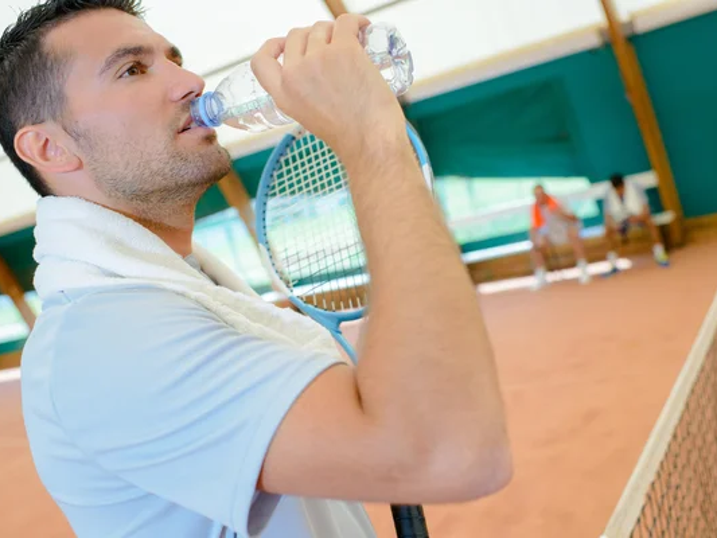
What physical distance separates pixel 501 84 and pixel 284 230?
7455 millimetres

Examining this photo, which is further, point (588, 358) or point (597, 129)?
point (597, 129)

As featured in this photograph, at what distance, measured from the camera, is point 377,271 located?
75cm

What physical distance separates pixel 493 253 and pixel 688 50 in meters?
3.18

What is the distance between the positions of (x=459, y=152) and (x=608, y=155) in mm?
1778

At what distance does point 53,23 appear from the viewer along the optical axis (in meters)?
1.11

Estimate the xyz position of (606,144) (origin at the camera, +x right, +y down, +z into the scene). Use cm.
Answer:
(285, -143, 831)

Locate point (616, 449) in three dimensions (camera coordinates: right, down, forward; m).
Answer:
(1.19, 0.83, 3.33)

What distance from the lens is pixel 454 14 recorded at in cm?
789

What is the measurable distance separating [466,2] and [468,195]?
240 centimetres

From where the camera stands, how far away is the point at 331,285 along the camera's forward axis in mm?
1501

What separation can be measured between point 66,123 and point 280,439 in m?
0.63

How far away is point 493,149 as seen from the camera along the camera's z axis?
29.0 feet

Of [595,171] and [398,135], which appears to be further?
[595,171]

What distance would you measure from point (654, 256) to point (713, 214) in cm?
95

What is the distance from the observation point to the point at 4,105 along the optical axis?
1157 mm

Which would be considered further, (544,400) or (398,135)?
(544,400)

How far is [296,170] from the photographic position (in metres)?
1.61

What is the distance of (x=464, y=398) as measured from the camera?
2.18 ft

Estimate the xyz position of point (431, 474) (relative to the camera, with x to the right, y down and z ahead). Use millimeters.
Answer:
(67, 189, 668)

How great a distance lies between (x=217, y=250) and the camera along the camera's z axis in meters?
10.8

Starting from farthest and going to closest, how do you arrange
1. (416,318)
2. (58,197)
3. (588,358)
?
1. (588,358)
2. (58,197)
3. (416,318)

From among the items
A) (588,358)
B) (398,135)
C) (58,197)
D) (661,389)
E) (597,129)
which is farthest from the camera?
(597,129)
